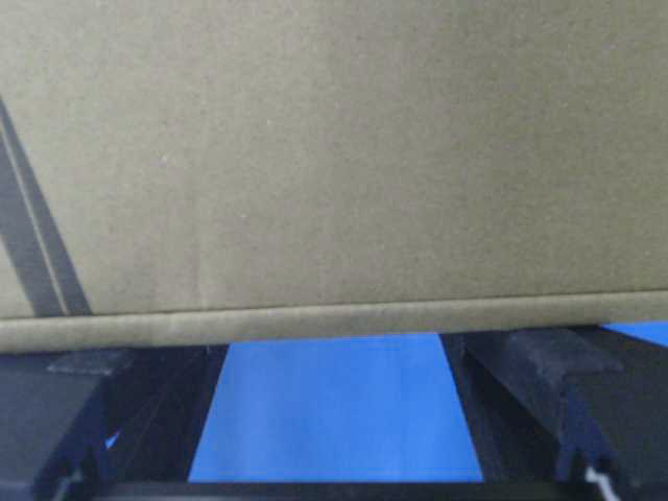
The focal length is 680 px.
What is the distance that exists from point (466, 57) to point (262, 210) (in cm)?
3.2

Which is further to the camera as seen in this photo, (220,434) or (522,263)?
(220,434)

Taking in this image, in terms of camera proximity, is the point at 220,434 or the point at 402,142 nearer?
the point at 402,142

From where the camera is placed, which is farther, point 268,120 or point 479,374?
point 479,374

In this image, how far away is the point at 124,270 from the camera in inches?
3.63

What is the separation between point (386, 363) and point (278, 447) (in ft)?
0.239

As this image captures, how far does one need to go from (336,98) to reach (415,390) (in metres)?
0.297

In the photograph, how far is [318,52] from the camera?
8.2 cm

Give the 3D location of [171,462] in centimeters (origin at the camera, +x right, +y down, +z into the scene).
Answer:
(-2.9, 3.8, 12.5)

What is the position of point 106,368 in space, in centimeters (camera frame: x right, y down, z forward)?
(-2.9, 1.4, 8.9)

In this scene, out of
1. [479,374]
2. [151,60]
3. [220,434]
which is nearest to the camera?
[151,60]

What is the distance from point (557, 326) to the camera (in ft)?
0.334

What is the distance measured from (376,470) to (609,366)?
29.6 centimetres

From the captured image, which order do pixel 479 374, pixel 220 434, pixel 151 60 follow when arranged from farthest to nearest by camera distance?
1. pixel 220 434
2. pixel 479 374
3. pixel 151 60

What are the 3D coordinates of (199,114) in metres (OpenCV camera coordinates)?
(-0.016, -0.018, 0.084)

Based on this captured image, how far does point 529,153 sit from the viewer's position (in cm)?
8.9

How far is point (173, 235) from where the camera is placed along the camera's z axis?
9.1 cm

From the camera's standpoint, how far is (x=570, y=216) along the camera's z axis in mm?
94

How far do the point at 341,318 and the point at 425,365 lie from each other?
0.903 ft

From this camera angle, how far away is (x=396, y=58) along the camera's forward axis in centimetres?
8.3

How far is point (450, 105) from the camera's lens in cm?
8.6

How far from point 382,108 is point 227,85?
19 millimetres

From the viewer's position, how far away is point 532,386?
96 mm
